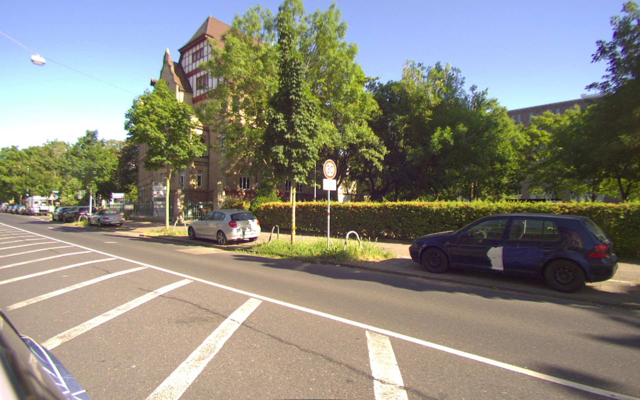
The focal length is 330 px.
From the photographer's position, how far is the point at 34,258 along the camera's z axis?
9360mm

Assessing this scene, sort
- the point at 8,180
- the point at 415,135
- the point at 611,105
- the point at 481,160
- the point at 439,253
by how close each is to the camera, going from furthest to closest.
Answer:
1. the point at 8,180
2. the point at 415,135
3. the point at 481,160
4. the point at 611,105
5. the point at 439,253

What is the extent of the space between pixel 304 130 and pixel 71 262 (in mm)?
7619

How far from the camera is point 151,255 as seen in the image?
10.5 metres

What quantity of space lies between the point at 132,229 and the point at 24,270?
57.8 ft

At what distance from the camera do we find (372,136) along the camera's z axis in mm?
25288

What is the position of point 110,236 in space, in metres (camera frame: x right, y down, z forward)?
(-11.33, 2.03, 18.44)

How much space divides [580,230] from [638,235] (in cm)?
488

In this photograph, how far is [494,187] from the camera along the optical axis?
43219 millimetres

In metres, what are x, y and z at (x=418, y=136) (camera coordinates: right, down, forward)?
(8.44, -4.94, 27.06)

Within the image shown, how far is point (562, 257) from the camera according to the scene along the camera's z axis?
6.34 metres

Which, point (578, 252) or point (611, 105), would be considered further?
point (611, 105)

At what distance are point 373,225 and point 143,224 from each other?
21.9 metres

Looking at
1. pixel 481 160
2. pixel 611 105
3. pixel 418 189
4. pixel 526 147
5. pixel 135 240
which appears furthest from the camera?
pixel 526 147

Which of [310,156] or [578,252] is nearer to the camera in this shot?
[578,252]

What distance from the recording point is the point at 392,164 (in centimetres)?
3143

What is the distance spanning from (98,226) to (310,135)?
66.9 ft

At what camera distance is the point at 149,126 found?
16.2 m

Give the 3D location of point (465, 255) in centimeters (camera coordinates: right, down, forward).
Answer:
(336, 124, 745)

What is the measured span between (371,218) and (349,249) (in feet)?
15.3

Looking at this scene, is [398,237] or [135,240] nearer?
[398,237]

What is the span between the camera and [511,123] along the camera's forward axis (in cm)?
4423

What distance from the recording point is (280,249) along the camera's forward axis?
11257mm
